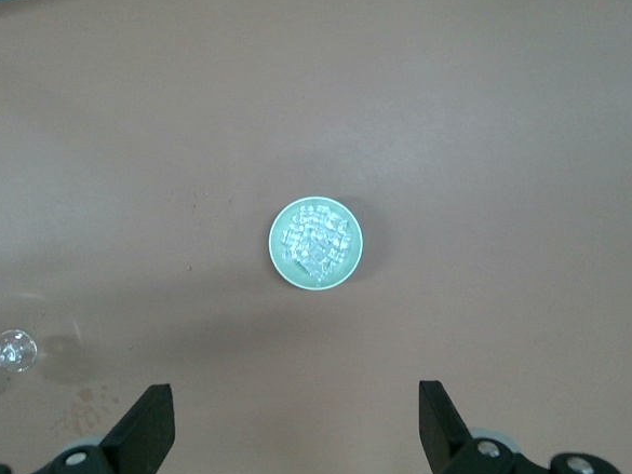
Query: Guess how far pixel (242, 323) is from the lens. Report lengths in m.
Result: 0.665 m
Query: what is distance of pixel (36, 462) to the camera
Report lengths in m.
Result: 0.703 m
Query: Does pixel (393, 406) sit beyond the 1.3 m mark from the camera?
Result: no
Query: So how far away from us is pixel (203, 95) in this picture (m)?
Result: 0.637 m
Query: How distant is pixel (36, 462) from pixel (222, 152) (m)?
Result: 0.605 m
